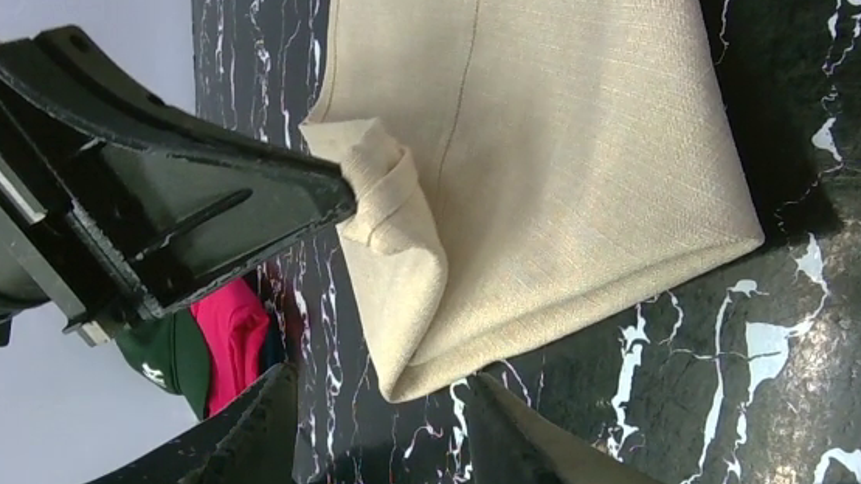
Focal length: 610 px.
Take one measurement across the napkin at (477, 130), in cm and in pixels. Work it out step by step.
True span: about 11.8 cm
Edges: (342, 172), (709, 60)
Apparent span = sqrt((709 - 342)^2 + (172 - 60)^2) = 384 px
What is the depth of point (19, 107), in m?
0.187
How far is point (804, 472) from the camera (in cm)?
17.9
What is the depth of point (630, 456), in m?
0.232
